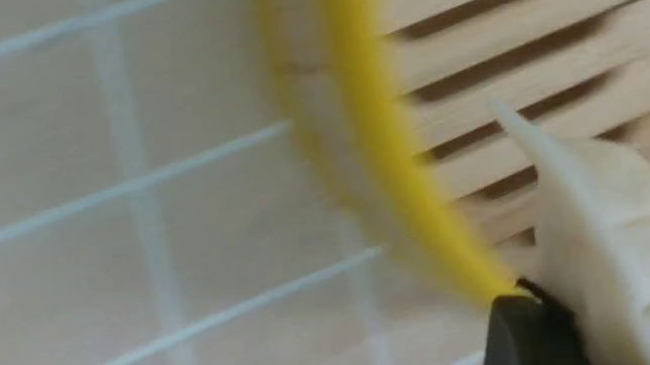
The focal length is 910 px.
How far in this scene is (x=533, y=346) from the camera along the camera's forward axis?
103mm

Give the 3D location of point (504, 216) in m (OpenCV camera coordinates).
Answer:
(0.041, 0.008, 0.214)

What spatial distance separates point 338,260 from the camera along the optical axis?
234mm

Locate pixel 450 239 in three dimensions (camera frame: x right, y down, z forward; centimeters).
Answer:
(2.3, 1.1, 17.1)

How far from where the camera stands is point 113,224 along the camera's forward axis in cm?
21.4

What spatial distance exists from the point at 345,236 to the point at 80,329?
69 mm

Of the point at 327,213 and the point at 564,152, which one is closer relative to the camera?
the point at 564,152

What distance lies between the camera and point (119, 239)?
0.704ft

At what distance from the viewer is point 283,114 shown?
22.2 centimetres

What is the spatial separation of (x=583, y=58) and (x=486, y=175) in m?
0.035

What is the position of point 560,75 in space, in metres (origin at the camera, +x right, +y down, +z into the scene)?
(0.053, -0.024, 0.209)

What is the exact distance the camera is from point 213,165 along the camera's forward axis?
21.9 centimetres

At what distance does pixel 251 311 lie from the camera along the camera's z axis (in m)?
0.228

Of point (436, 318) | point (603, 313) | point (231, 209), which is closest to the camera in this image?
point (603, 313)

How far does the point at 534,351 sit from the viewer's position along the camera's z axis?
0.336 feet

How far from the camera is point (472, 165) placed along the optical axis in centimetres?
20.5

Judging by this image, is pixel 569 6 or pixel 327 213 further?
pixel 327 213

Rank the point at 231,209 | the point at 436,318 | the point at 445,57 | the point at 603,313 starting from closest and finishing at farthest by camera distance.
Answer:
the point at 603,313 < the point at 445,57 < the point at 231,209 < the point at 436,318

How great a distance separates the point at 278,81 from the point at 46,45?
0.054 metres

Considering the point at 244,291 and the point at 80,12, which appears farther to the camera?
the point at 244,291

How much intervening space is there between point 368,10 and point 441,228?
0.141 ft

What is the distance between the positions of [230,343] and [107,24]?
0.084m

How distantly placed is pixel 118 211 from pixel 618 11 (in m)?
0.126
